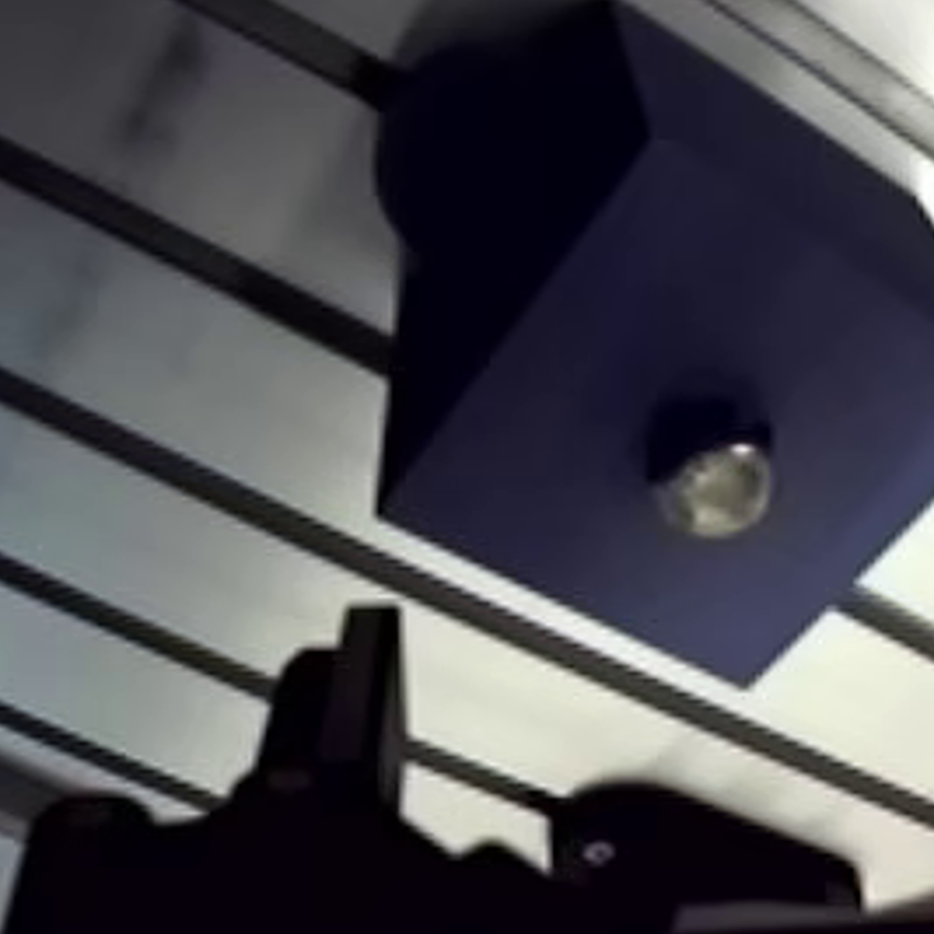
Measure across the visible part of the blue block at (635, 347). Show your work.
Physical span ≈ 11.1 cm
Edge pixels: (376, 174), (905, 528)
Apparent span = √((905 - 376)² + (528 - 174)²) = 637 px
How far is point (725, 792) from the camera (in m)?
0.354
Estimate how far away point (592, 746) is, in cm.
34.3
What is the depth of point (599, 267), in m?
0.183
